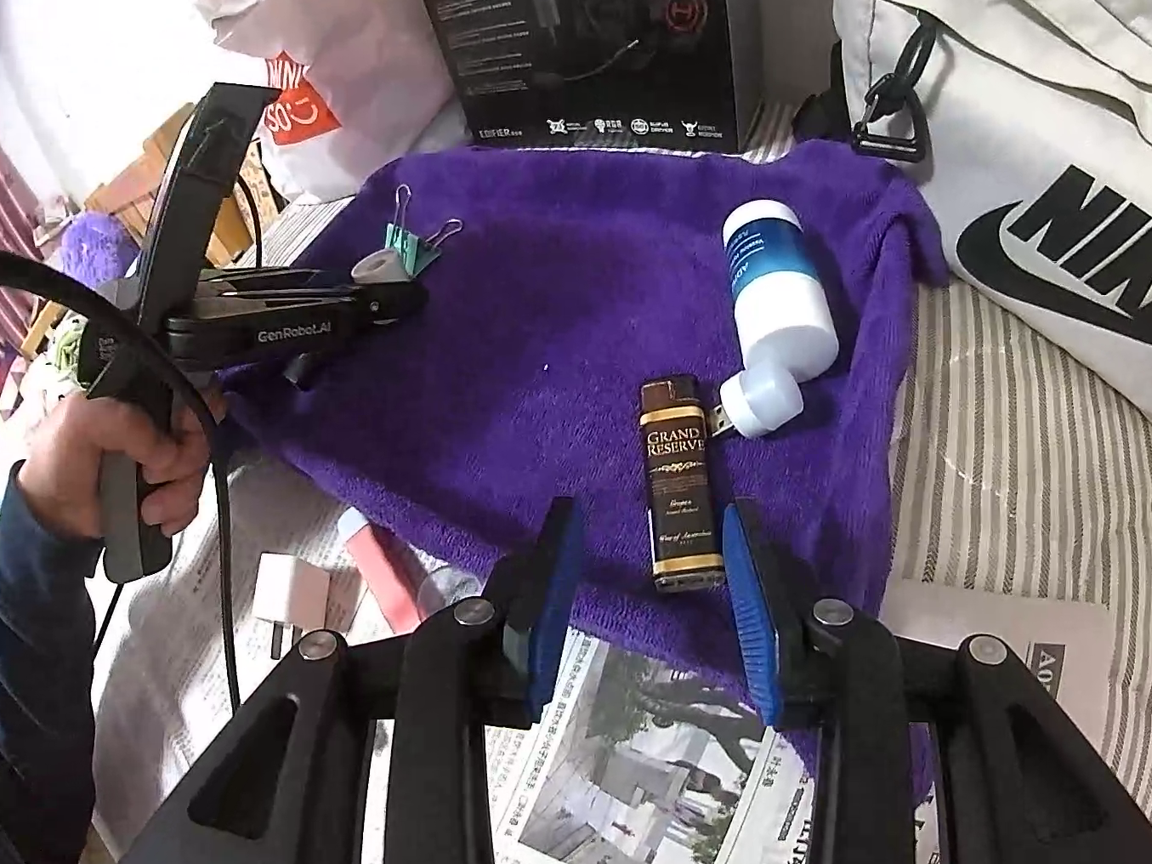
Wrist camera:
Prompt: With image rows numbered from the top starting at zero, is the row number of the dark brown lighter larger than that of the bottle at (785, 328)?
Response: yes

Prompt: If this photo were rotated a quarter turn anticlockwise, which part would the white cap at (762, 397) end up in, bottom or top?
Response: top

Prompt: If something struck the bottle at (785, 328) on its left as seen in the photo, would the bottle at (785, 328) move toward the middle or the edge of the frame?
Response: the edge

